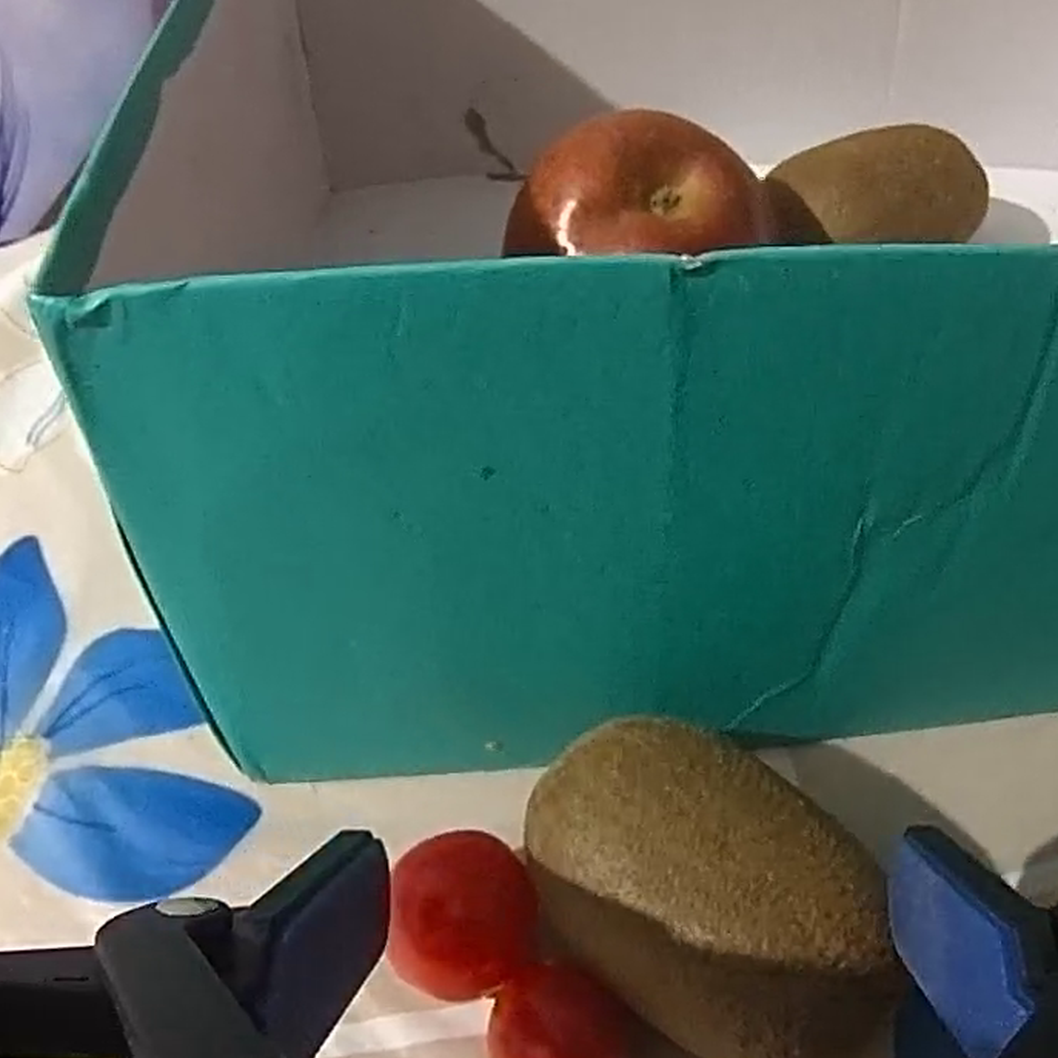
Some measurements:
Query: Which appears later when sweeping across the photo from right to left, the cherry tomato near (x=464, y=898) or the red apple?
Result: the cherry tomato
Query: From which side of the photo should a sideways-moving cover start so that the cherry tomato near (x=464, y=898) stays visible longer than the kiwi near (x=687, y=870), left or right?
Result: right
Query: Suppose the lens is sharp at the distance of the red apple. Is the kiwi blurry from being behind the focus or in front of the focus?
Result: in front of the focus
